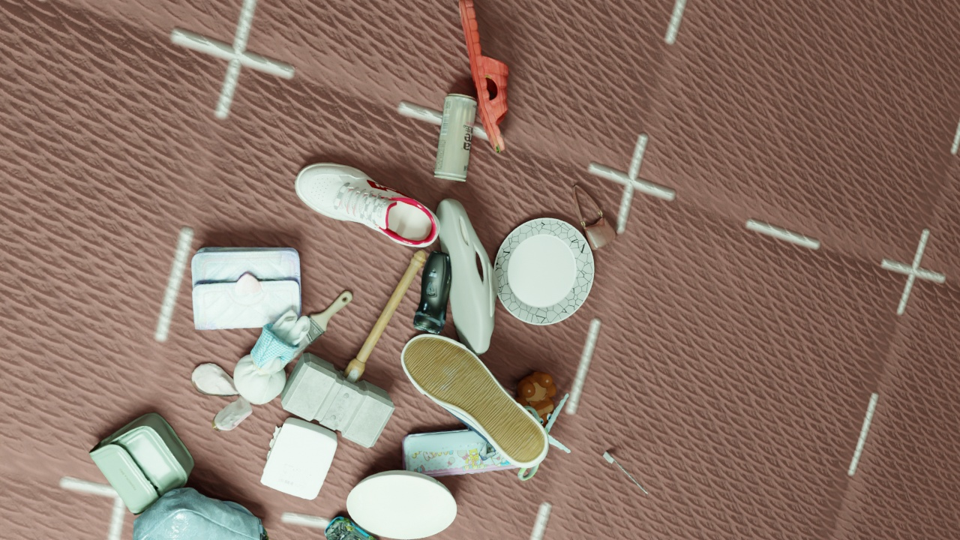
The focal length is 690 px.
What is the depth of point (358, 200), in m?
1.03
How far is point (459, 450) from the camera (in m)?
1.17
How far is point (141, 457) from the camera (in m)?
1.01
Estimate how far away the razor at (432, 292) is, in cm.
113.6
